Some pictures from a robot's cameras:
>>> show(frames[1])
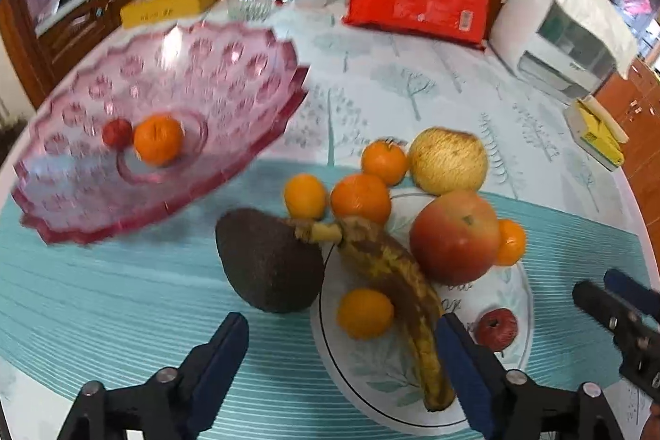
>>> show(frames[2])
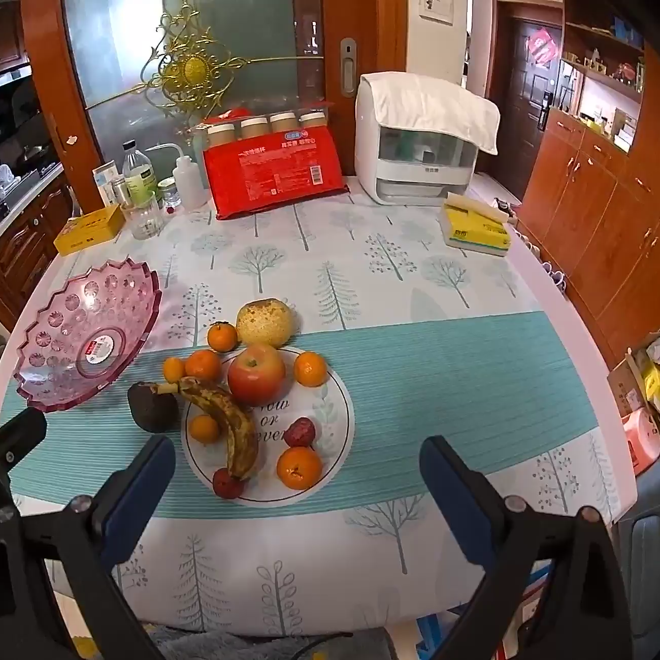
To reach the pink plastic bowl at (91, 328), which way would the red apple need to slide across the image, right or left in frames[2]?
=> left
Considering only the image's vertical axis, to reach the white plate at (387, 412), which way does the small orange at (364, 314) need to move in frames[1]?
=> down
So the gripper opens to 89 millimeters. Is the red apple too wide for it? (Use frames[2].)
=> no
